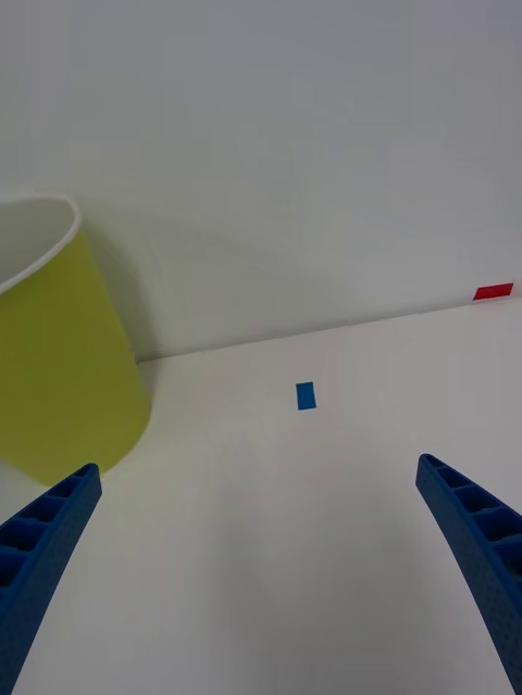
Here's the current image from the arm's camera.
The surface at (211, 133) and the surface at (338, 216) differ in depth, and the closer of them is the surface at (211, 133).
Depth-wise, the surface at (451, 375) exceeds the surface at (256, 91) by 9.3 cm.
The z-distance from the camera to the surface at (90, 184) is 40.1 cm.
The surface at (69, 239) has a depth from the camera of 31.5 cm.
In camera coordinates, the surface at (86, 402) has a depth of 37.4 cm.
